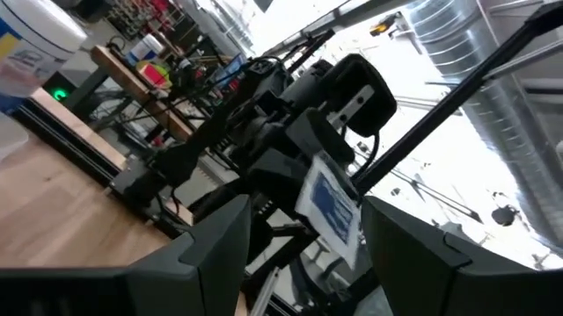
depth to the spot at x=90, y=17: 4.35 metres
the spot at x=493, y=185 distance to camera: 3.61 metres
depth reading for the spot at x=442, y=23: 2.21 metres
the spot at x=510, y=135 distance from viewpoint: 2.70 metres
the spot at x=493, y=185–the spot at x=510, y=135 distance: 1.19 metres
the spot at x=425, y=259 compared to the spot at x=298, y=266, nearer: the spot at x=425, y=259
